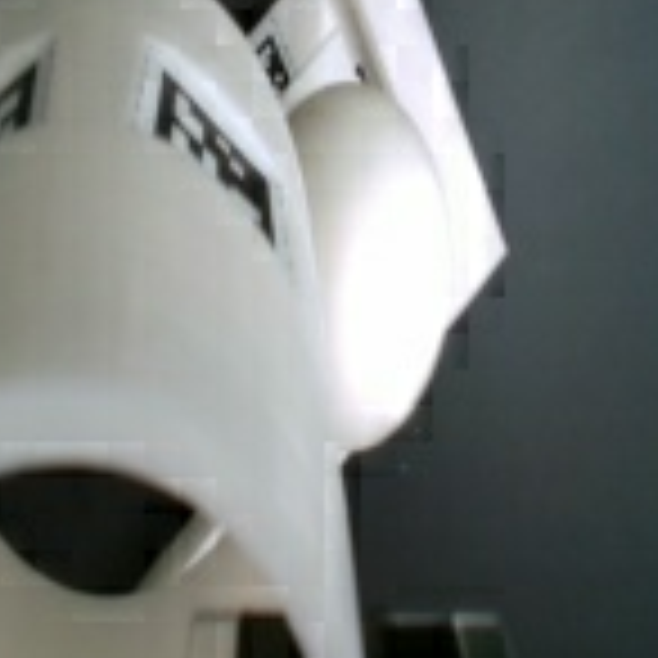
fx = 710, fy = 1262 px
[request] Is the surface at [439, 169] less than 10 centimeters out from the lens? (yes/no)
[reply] No.
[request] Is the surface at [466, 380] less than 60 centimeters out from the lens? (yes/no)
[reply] Yes.
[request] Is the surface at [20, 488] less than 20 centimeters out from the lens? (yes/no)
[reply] No.
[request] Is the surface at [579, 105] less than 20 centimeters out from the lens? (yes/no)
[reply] No.
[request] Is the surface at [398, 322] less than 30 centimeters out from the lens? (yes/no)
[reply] Yes.
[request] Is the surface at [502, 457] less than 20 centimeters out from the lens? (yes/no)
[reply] No.
